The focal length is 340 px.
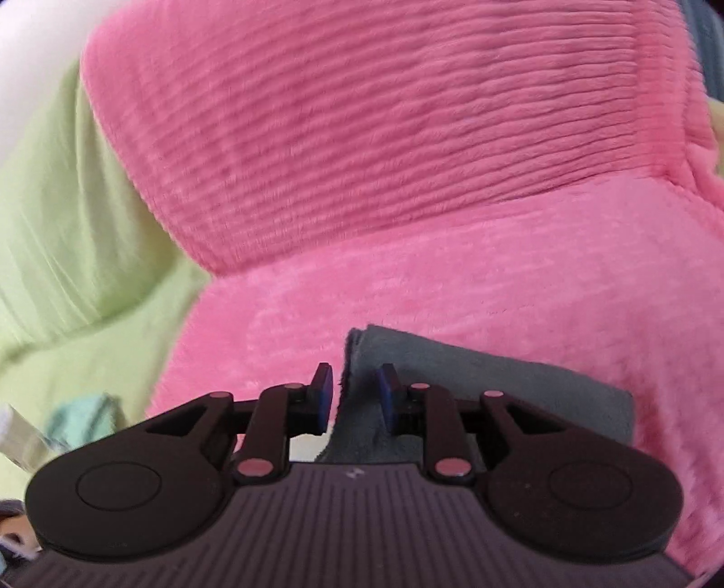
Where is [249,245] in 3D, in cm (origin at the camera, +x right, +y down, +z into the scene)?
(-15.2, -7.2, 41.2)

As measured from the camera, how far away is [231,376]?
29.0 centimetres

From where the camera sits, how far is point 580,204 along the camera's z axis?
1.092ft

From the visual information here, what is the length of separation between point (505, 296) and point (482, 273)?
0.125 ft

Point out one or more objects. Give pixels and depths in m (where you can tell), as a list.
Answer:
- light green sheet (68,226)
- grey cloth (475,376)
- ribbed pink cushion (385,127): 0.308 m

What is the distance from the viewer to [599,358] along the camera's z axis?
0.21 meters

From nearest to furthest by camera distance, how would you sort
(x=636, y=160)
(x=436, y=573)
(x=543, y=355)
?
(x=436, y=573) → (x=543, y=355) → (x=636, y=160)

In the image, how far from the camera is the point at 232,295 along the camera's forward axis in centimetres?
40.0

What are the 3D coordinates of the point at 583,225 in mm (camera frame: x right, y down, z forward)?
(238, -84, 311)

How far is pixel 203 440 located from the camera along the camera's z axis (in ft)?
0.20

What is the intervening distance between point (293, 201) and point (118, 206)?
0.31 m

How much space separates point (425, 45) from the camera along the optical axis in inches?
9.78

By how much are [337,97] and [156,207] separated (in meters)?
0.28

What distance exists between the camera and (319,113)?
30.1cm

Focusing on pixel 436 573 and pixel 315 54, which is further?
pixel 315 54

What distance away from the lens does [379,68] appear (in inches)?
10.52

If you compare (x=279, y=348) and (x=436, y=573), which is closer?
(x=436, y=573)

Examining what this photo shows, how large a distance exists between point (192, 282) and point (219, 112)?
28.0cm
